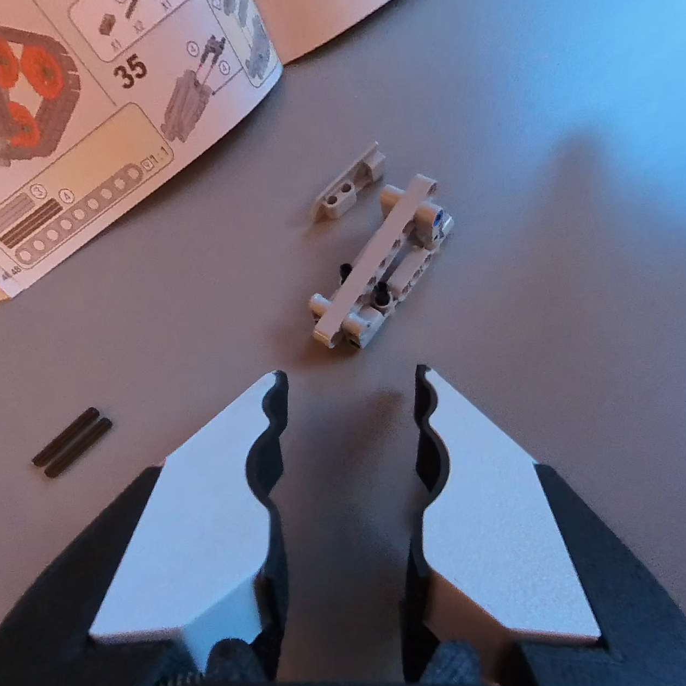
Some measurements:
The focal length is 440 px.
Tell me how much more distant the spot at [570, 40] is than the spot at [426, 543]. I need it in millimetres. -> Roughly 149 mm
The spot at [570, 40] to the spot at [397, 158], how far? I need it in millimetres. -> Roughly 95 mm
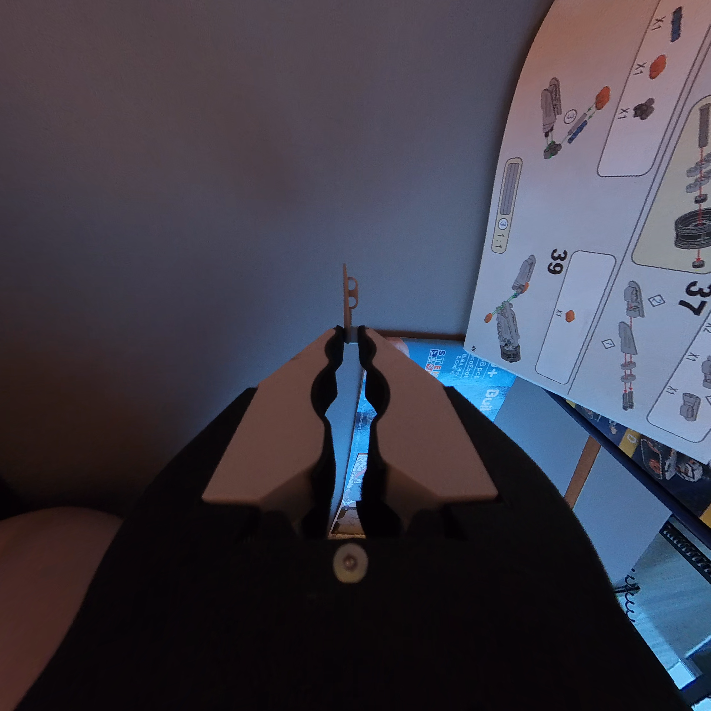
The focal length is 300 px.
Tell me how much more distant the spot at [22, 524] is than the spot at [520, 31]. I need it in millimetres. -> Roughly 67 mm
The spot at [122, 454] to the spot at [656, 79], how far? I need it in millimetres. -> Roughly 357 mm
